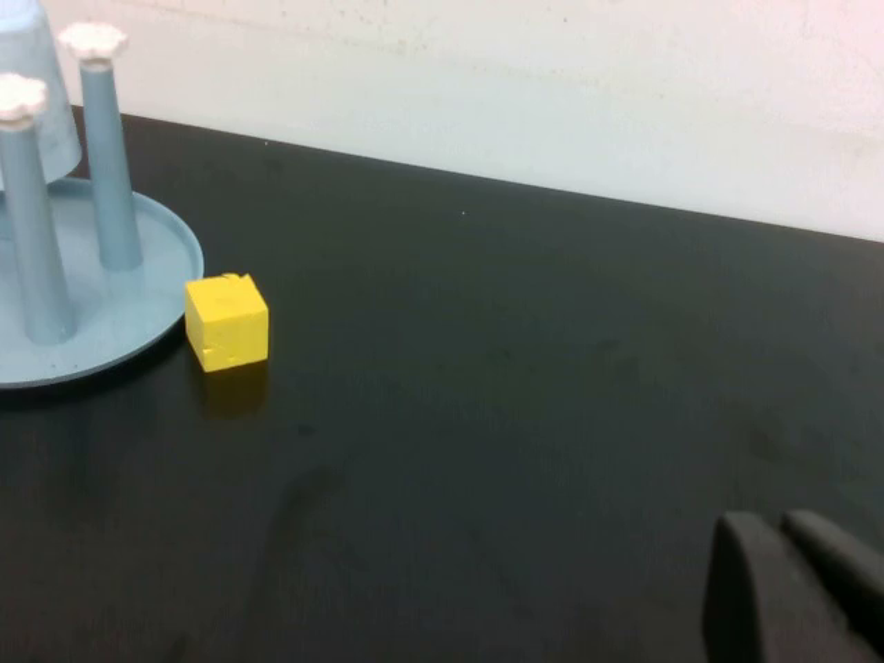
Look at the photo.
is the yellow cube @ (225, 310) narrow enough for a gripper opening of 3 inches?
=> Yes
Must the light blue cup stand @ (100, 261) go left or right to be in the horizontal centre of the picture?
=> right
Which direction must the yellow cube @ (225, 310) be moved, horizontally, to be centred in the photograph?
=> right
